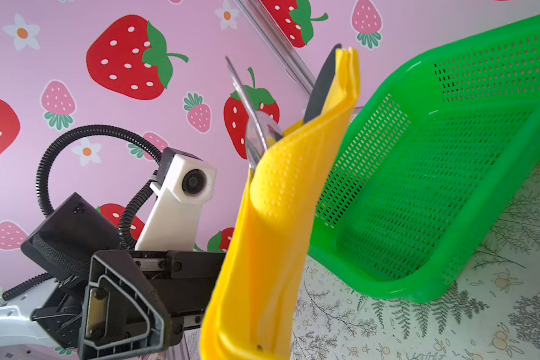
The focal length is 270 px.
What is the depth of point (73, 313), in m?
0.268
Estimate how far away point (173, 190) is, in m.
0.203
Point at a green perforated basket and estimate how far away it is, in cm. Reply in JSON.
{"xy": [448, 139], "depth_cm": 42.3}
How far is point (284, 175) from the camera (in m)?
0.076
